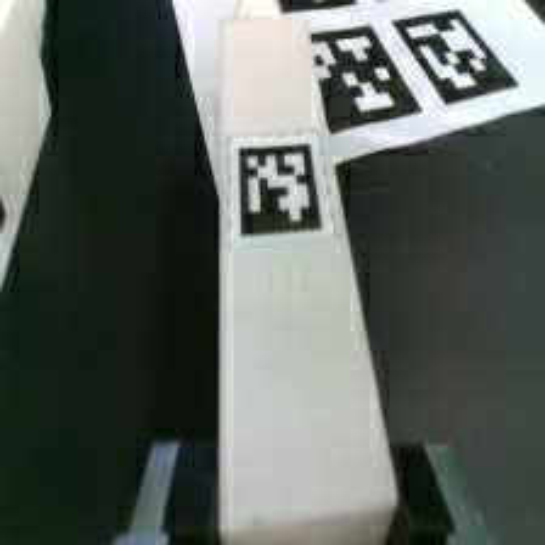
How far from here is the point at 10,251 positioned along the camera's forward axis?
123 millimetres

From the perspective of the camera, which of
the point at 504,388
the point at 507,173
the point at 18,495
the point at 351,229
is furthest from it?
the point at 507,173

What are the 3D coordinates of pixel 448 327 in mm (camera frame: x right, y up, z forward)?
(56, -11, 126)

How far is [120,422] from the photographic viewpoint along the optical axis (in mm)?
103

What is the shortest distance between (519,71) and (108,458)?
0.717ft

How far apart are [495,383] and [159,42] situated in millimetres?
161

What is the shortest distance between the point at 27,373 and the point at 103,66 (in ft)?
0.307

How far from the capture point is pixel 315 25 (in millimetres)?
203

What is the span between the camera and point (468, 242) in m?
0.144

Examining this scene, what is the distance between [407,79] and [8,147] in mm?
167

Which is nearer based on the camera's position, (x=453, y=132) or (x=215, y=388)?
(x=215, y=388)

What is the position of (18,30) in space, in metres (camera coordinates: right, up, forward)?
(-0.085, 0.044, 0.127)

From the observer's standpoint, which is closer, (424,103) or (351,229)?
(351,229)

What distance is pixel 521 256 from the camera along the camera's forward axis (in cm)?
14.3

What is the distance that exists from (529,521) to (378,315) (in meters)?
0.050

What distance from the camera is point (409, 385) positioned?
115 millimetres

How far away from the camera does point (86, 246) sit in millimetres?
127

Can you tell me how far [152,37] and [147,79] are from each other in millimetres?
21

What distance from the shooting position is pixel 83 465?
3.82 inches

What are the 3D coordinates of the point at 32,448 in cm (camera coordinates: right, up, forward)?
(-6.2, -2.6, 9.8)

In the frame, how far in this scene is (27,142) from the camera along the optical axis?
0.440ft

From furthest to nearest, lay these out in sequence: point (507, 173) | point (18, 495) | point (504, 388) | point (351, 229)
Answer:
point (507, 173) → point (351, 229) → point (504, 388) → point (18, 495)

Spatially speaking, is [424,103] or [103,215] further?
[424,103]
